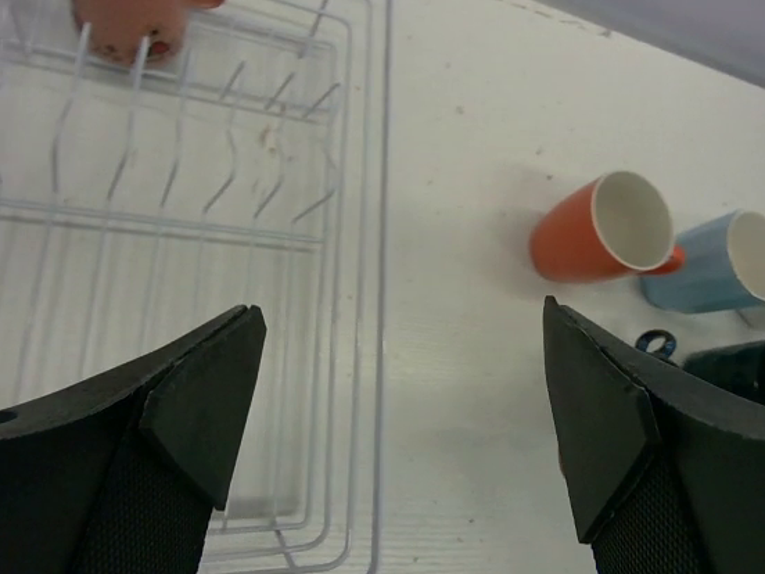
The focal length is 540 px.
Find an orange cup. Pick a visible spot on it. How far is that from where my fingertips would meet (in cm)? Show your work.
Where the fingertips would meet: pixel (397, 346), depth ≈ 14.8 cm
Orange cup: pixel (599, 251), depth ≈ 40.4 cm
Ahead = object depth − fingertip depth = 40.4 − 14.8 = 25.6 cm
Right of the fingertips ≈ 13.7 cm
Down from the fingertips ≈ -2.8 cm
Straight-line distance = √(ahead² + right² + down²) = √(25.6² + 13.7² + (-2.8)²) = 29.2 cm
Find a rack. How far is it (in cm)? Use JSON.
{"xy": [151, 197], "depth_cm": 37.6}
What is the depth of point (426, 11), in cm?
51.7
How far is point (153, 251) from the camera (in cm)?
36.7
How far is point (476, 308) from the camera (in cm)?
45.4
